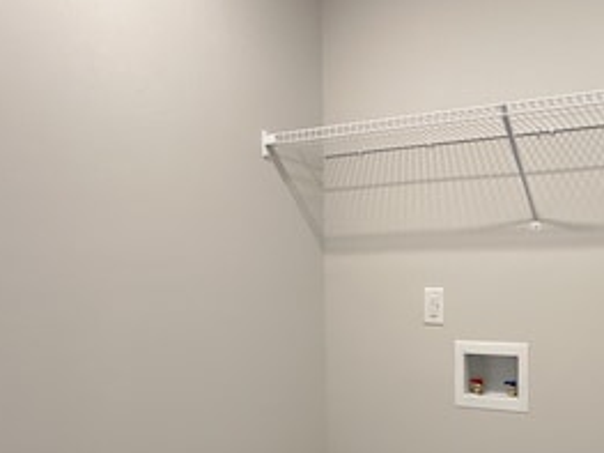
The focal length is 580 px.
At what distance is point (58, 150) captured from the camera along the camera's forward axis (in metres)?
1.55

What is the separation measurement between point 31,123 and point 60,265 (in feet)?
1.02

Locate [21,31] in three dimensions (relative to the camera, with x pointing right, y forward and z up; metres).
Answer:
(-0.55, 1.52, 0.39)

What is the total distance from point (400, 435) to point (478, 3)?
1.46 m

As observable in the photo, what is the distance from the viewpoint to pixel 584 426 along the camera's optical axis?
1.54 meters

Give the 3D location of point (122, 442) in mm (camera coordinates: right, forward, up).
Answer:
(-427, 1580, -558)

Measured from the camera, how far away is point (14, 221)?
4.80ft

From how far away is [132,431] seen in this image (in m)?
1.60

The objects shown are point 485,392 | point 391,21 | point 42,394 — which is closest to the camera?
point 42,394

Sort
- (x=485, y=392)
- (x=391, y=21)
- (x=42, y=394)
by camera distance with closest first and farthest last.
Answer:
(x=42, y=394)
(x=485, y=392)
(x=391, y=21)

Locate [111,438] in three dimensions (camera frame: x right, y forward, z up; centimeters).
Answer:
(-45, 156, -54)

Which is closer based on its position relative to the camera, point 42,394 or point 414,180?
point 42,394

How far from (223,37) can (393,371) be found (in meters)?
1.17

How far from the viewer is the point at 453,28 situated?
6.32 ft

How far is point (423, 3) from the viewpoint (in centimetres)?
201

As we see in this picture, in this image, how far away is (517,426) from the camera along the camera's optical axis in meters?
1.67

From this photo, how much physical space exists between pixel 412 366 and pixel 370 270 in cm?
37

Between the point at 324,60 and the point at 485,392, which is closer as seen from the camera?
the point at 485,392

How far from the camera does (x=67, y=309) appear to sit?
4.99 feet

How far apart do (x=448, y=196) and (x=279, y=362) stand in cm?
79

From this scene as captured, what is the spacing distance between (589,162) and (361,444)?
1.26 m

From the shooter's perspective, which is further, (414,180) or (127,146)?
(414,180)

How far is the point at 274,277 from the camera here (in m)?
2.00
